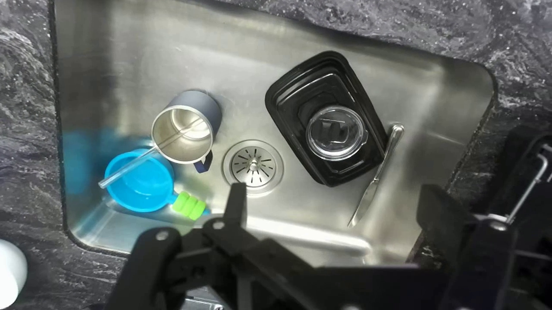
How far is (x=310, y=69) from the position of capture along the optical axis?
1.632ft

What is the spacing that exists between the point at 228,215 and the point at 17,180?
47.4 centimetres

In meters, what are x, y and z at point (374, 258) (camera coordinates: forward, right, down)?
(0.593, 0.185, 0.192)

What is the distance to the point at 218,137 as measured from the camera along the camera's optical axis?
0.577 metres

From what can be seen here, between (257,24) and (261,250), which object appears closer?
(261,250)

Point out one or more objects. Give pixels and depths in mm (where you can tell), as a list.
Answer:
- mug (206, 107): 495 mm
- black tray (293, 97): 492 mm
- sink (242, 64): 516 mm
- straw (146, 155): 545 mm
- clear round lid (336, 132)
- knife (382, 165): 570 mm

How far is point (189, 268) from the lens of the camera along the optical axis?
11.2cm

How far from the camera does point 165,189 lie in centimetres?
58.4

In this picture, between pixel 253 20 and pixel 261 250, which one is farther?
pixel 253 20

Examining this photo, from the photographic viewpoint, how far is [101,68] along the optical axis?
502mm

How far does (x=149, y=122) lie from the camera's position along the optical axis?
22.27 inches

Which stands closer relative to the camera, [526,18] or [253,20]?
[526,18]

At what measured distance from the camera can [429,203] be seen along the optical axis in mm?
151

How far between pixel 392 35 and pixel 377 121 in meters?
0.180

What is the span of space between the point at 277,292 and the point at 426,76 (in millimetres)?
503

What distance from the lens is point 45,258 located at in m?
0.511

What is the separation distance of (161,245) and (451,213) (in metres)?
0.114

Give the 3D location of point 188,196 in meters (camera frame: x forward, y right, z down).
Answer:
(0.566, -0.157, 0.072)
